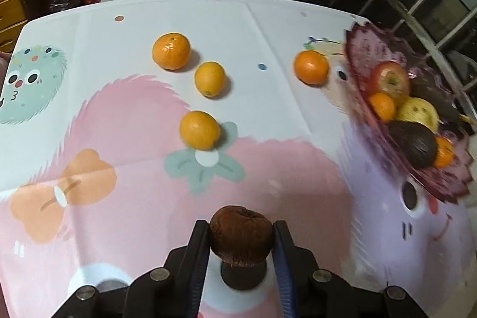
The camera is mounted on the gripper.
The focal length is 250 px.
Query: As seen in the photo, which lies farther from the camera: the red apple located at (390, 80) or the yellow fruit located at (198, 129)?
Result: The red apple, by depth.
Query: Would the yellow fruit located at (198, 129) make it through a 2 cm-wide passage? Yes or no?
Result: no
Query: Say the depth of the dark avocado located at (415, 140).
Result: It's roughly 23 cm from the lens.
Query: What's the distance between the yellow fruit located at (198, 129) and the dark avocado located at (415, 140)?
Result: About 24 cm.
